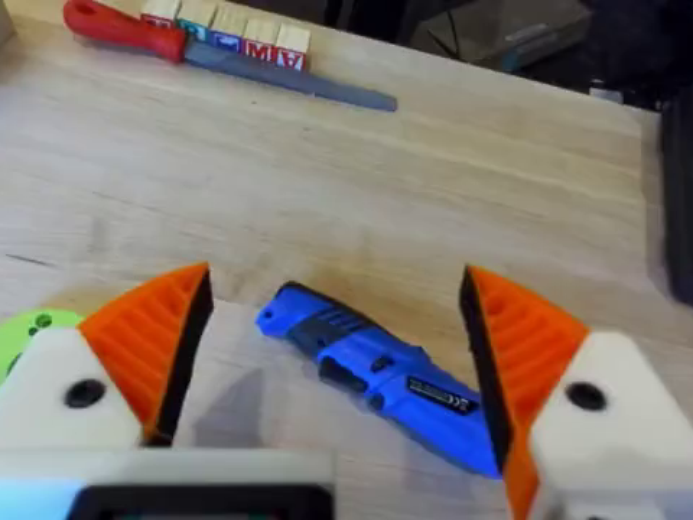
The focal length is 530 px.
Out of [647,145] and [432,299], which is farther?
[647,145]

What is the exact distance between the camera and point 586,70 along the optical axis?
2.061 metres

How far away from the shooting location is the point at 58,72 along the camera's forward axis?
0.454m

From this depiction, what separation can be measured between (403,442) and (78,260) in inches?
10.73

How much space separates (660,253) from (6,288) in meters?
0.556

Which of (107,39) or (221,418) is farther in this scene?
(107,39)

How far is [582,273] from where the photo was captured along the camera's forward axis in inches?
18.90

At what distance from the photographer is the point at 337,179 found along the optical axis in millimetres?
467

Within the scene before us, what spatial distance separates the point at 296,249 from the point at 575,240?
0.851 ft

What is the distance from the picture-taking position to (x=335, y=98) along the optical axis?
1.665ft

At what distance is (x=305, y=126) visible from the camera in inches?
19.14

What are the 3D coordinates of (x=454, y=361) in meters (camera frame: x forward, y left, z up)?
(0.415, -0.083, -0.079)

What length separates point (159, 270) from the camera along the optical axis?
1.295 ft

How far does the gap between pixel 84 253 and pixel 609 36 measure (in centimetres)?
238.0

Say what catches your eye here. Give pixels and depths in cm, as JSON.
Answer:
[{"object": "blue screwdriver", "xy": [383, 379], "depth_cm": 35.8}]

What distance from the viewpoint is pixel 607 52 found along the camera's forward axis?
2.133 meters

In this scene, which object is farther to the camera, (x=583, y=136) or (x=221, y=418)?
(x=583, y=136)

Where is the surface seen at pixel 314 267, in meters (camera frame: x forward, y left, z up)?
(0.424, 0.027, -0.006)
